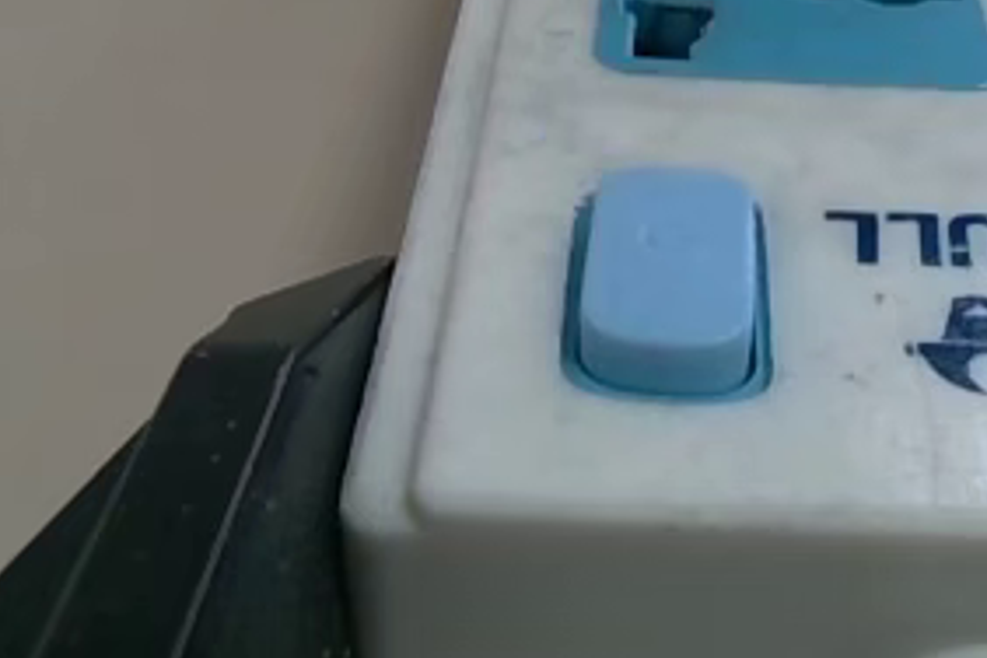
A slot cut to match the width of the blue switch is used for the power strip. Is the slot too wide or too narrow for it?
Too narrow.
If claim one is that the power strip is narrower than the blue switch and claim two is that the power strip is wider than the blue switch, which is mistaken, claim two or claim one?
Claim one.
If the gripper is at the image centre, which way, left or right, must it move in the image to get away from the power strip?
Left.
